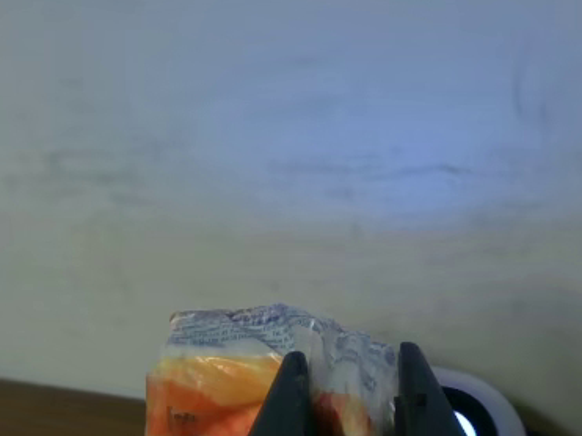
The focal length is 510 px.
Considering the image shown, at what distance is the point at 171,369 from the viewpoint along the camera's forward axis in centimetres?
10.1

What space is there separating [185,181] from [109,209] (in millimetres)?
45

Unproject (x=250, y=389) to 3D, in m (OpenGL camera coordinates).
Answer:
(-0.007, -0.032, -0.096)

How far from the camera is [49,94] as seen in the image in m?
0.214

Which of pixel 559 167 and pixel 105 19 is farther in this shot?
pixel 105 19

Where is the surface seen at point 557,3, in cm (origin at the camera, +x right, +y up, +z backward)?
(7.2, 5.8, -13.0)

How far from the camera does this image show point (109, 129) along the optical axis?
21.0 cm

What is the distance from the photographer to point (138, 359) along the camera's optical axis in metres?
0.273

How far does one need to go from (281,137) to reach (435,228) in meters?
0.063

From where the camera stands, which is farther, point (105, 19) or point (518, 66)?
point (105, 19)

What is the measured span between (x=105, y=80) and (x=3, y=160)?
77mm

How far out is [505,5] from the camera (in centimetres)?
13.5

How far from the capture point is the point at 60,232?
0.249 m

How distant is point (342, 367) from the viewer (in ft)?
0.290

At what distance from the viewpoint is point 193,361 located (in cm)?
10.1

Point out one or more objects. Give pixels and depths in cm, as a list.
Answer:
- orange packet (217, 389): 9.7 cm
- white scanner (485, 419): 14.7 cm

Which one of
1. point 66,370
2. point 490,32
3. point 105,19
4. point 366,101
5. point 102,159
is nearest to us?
point 490,32

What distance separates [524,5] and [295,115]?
79 millimetres
